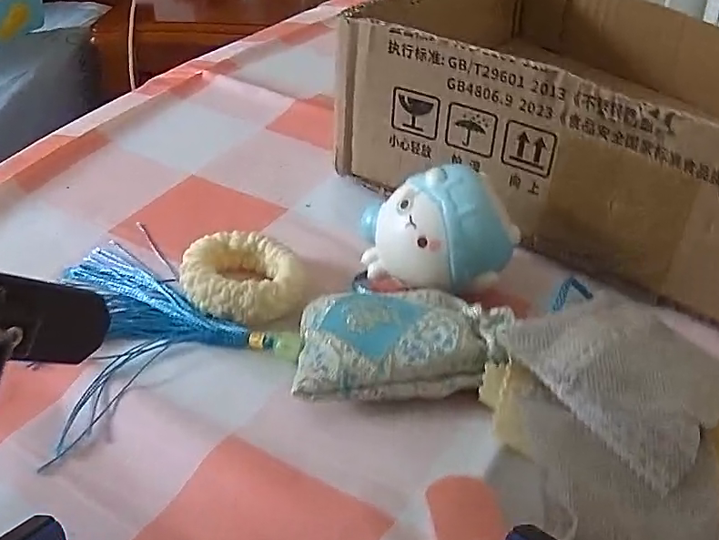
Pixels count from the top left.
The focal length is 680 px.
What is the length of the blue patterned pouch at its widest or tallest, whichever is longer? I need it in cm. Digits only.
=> 6.0
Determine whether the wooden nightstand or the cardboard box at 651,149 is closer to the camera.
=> cardboard box
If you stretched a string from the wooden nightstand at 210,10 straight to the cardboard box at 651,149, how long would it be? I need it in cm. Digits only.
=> 59.5
